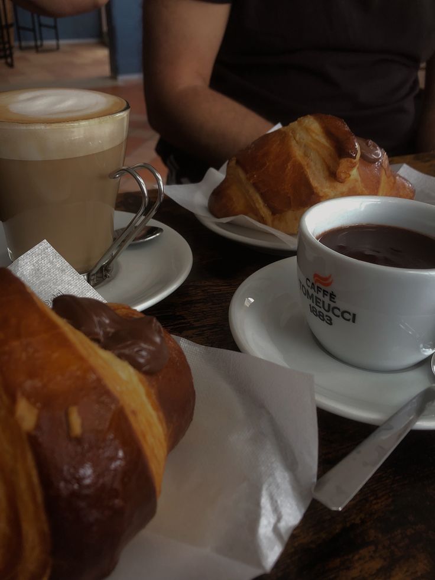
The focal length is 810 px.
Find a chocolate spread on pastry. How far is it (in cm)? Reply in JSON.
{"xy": [116, 331], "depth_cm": 34.1}
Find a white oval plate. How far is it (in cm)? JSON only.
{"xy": [248, 236], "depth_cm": 55.9}
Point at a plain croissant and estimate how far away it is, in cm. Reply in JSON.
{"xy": [302, 172], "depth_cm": 56.0}
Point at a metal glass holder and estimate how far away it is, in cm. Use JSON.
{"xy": [132, 226], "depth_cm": 49.4}
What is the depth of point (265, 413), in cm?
36.8
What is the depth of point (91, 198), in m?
0.502
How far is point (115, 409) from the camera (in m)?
0.319
